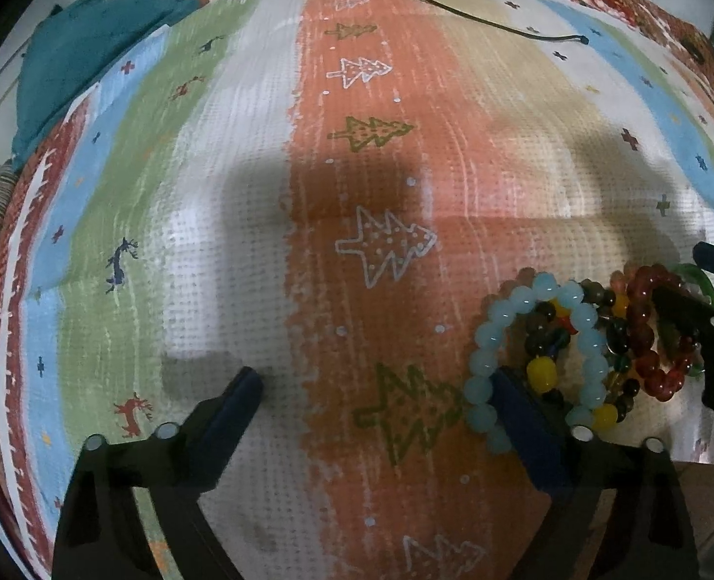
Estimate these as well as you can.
Could you estimate how much farther point 502,84 is from the camera than the cloth near 253,222? Use cm. Number only.
Answer: 2.1
Distance of point 383,519 from the lens? Use cm. Number only.
Answer: 8.7
I'd like the distance from the camera to point 535,232. Use cm. Number only.
Answer: 11.9
How far is point 239,137 from where the picture was taken? Use cm. Number only.
Answer: 14.4
Next, the distance between point 502,84 and the cloth near 253,222. Use cm. Number only.
Answer: 17.8
Which sits in front relative to the camera, point 221,89 or point 618,349?
Answer: point 618,349
How far is point 277,184 from where the picture was taken? Use cm. Number only.
Answer: 13.0
How far is point 239,137 away from point 383,519? Use cm. Number only.
Answer: 19.5
